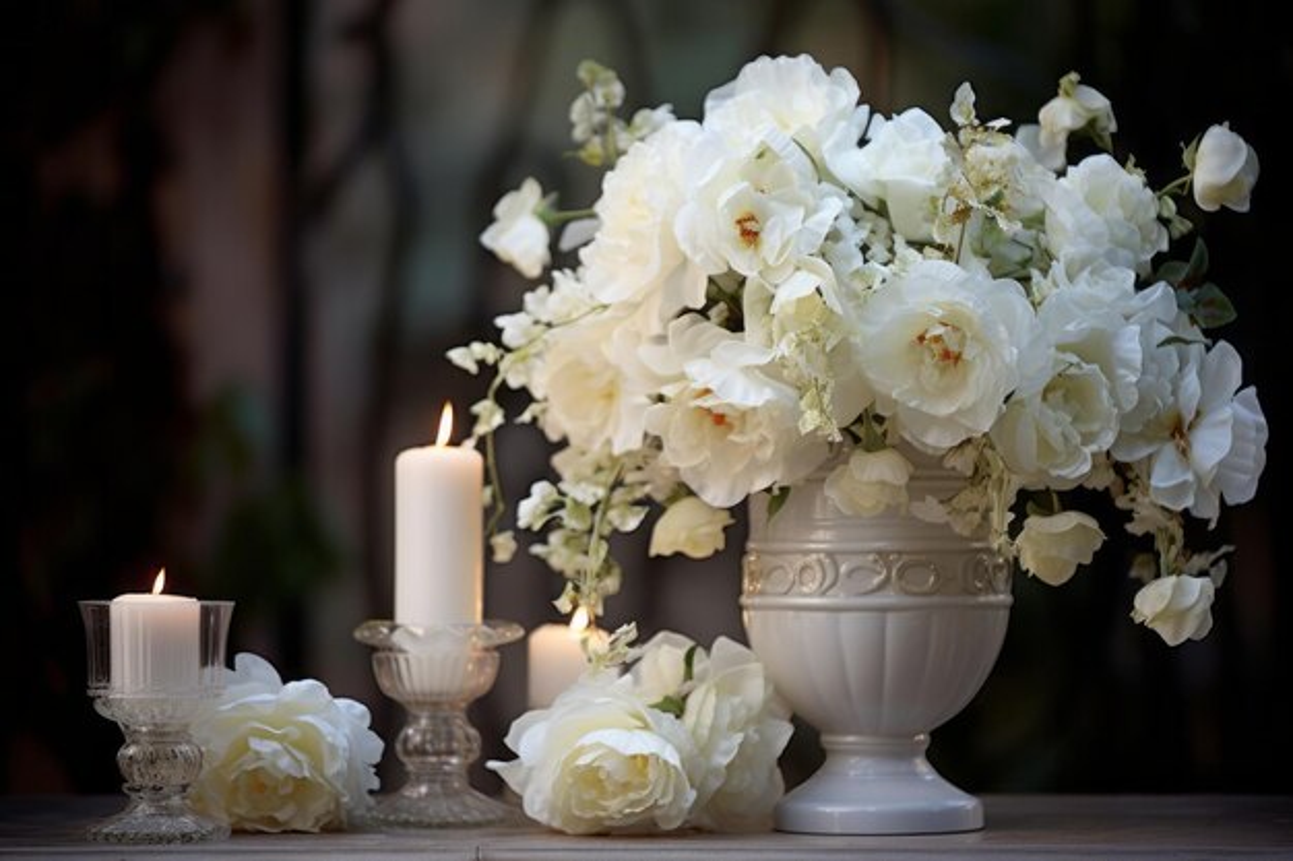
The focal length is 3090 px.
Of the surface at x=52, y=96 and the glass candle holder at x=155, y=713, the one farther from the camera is the surface at x=52, y=96.
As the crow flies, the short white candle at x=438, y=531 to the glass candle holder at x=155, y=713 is 0.21 m.
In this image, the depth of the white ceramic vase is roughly 1.78 m.
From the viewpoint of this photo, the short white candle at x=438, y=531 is 1.84 m away.
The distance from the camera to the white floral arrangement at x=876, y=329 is 1.69 m.
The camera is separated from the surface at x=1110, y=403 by 1.71 m.
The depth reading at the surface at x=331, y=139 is 2.34 m.
